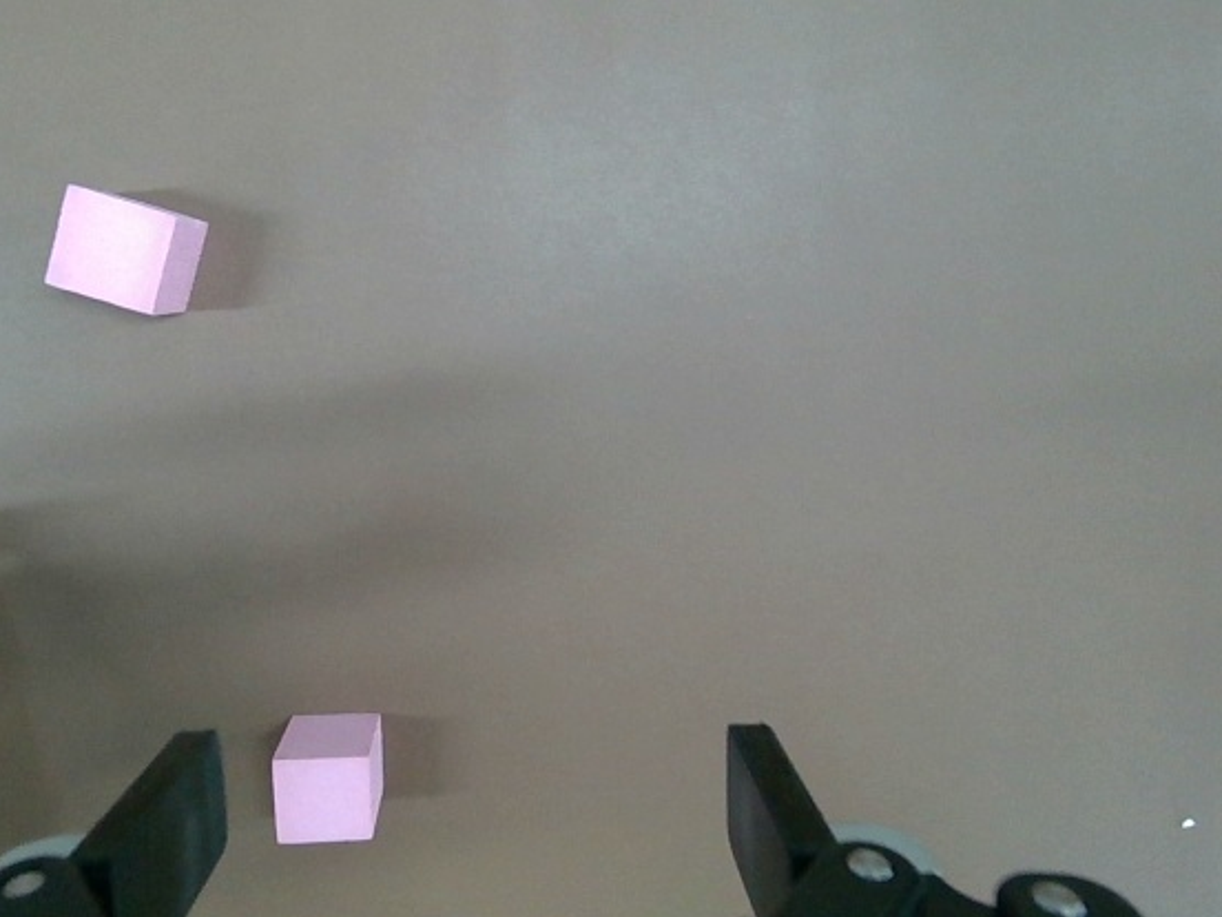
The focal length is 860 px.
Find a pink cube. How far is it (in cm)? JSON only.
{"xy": [122, 251], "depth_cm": 48.7}
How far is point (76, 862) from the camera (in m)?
0.114
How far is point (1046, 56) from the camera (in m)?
0.549
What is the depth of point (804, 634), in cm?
61.0
